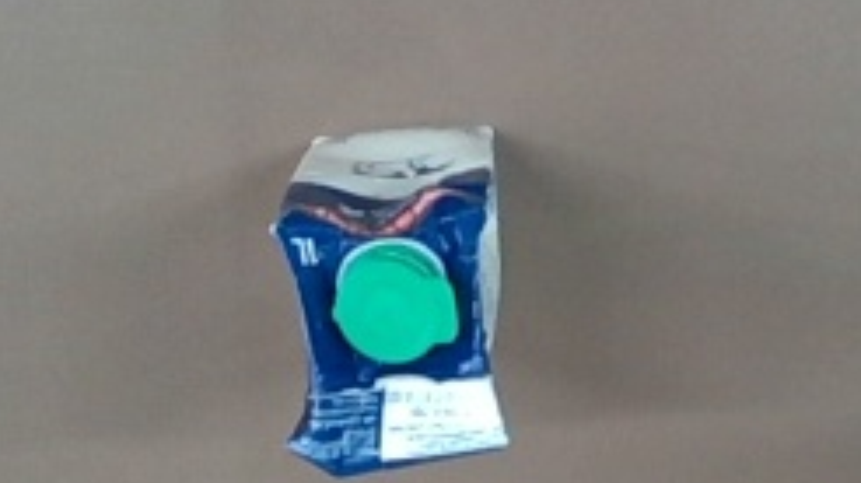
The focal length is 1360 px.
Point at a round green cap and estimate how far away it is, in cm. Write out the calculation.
Location: (393, 292)
Edge pixels: (395, 239), (395, 362)
Size in pixels = 362 − 239 = 123 px
True size ≈ 3.4 cm
Depth = focal length × true size ÷ size in pixels = 1360 × 3.4 ÷ 123 = 37.6 cm
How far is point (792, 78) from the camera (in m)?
0.561
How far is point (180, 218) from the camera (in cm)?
56.7
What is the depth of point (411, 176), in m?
0.472
